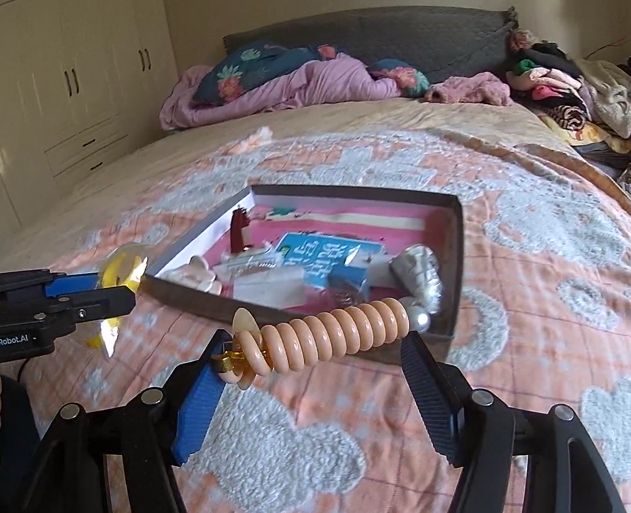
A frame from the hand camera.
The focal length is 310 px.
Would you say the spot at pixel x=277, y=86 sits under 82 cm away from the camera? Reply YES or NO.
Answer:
NO
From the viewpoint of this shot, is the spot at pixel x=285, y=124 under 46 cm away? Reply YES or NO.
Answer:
NO
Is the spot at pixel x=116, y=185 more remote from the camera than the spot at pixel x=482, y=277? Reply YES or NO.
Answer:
YES
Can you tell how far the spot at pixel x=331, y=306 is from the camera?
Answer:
About 26.8 cm
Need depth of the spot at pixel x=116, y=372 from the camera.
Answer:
About 23.4 cm
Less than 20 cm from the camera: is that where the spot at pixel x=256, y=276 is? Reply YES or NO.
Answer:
NO
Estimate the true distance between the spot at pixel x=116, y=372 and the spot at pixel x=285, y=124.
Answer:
About 103.6 cm
